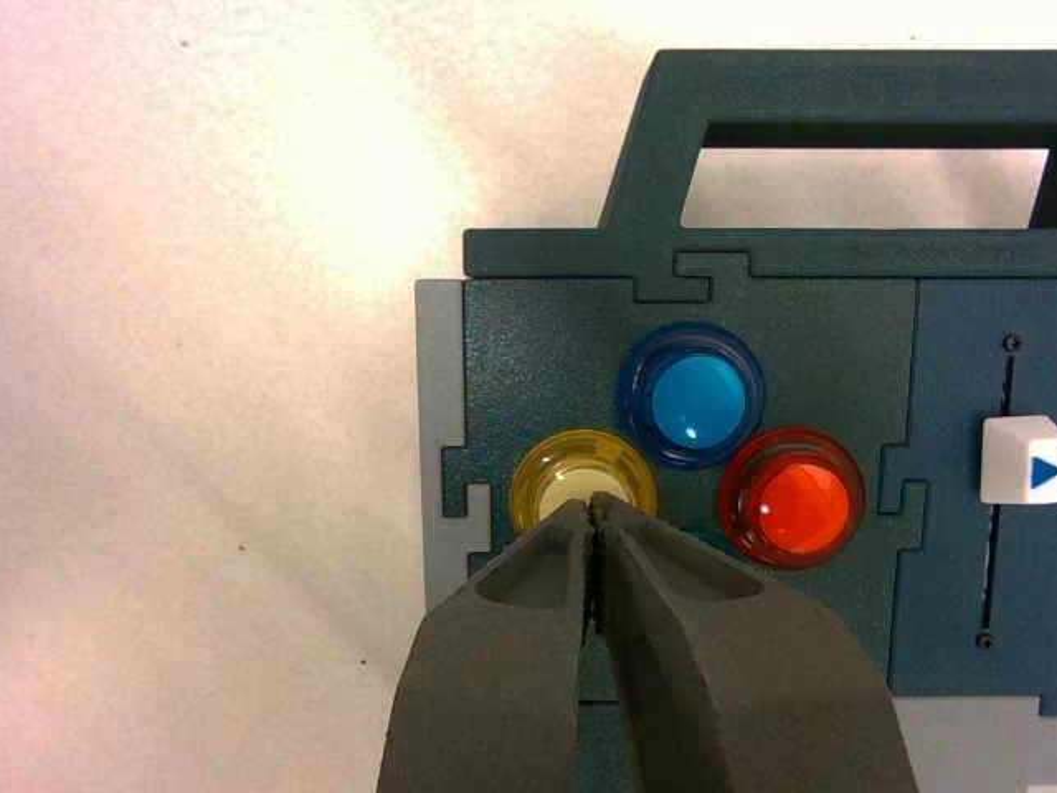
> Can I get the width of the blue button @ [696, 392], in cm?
2.0cm
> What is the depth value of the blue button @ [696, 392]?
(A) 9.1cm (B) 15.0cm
(B)
